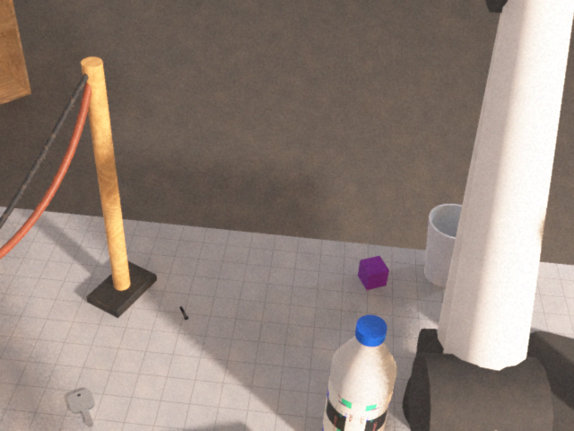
Q: Do you think the bottle seen at (360, 380) or the key seen at (82, 404) is closer to the camera?
A: bottle
Q: what's the real distance the bottle seen at (360, 380) to point (340, 369)
Use centimeters. Leave out the unit.
A: 2.4
Q: Tell me the distance from the viewpoint to the block seen at (373, 272). Use centimeters. Leave out the unit.
A: 102.0
